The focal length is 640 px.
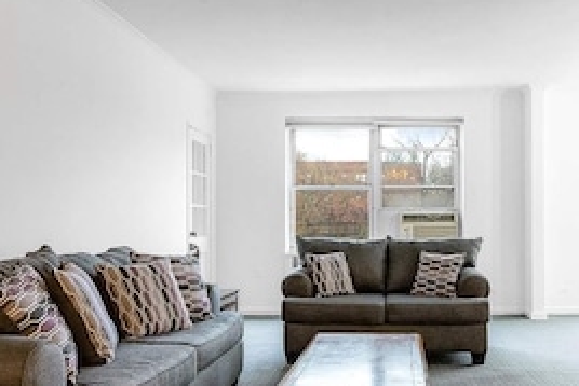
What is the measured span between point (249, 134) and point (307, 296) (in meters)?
3.00

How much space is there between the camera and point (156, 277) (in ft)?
12.4

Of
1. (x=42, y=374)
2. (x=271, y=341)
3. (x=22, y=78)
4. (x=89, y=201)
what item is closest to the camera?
(x=42, y=374)

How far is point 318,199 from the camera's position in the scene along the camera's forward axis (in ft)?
25.1

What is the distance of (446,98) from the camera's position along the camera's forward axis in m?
7.35

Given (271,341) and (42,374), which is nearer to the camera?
(42,374)

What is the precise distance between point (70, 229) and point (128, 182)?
0.98 m

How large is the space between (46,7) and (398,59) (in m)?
3.10

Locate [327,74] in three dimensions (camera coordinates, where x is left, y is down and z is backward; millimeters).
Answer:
(-427, -1209, -6681)

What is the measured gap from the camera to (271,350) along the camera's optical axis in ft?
18.2

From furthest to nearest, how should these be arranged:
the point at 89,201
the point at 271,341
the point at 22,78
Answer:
the point at 271,341
the point at 89,201
the point at 22,78

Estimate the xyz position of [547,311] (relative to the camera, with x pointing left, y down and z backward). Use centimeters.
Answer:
(-299, 137, -705)

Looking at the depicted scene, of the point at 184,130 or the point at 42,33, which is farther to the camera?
the point at 184,130

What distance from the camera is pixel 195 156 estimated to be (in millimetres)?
7085

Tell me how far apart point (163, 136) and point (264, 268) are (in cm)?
230

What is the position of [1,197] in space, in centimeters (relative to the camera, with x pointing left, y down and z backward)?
(147, 3, -358)

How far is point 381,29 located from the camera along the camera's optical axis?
16.6ft

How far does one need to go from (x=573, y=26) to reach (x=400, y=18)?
139 centimetres

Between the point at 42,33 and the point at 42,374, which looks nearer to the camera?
the point at 42,374

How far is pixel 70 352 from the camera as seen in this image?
268cm

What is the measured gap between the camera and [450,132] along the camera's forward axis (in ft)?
24.3

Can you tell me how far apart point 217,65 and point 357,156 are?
2.04 m

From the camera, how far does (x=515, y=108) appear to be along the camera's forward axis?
7.20 m
